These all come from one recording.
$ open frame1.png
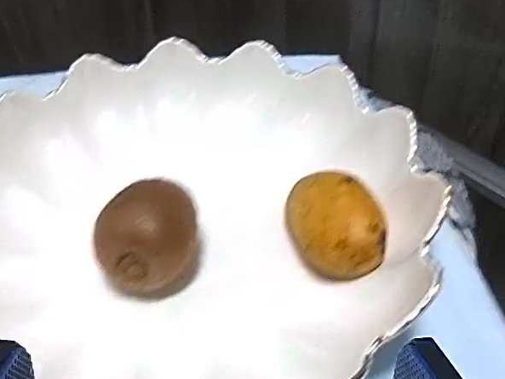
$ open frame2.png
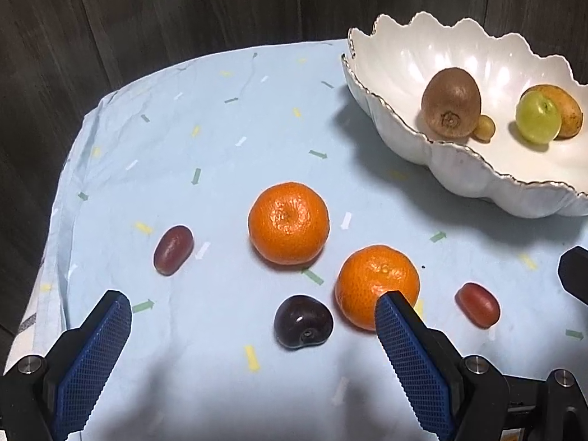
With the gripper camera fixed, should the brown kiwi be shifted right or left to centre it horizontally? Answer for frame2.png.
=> left
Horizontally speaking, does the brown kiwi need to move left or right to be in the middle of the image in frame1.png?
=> right
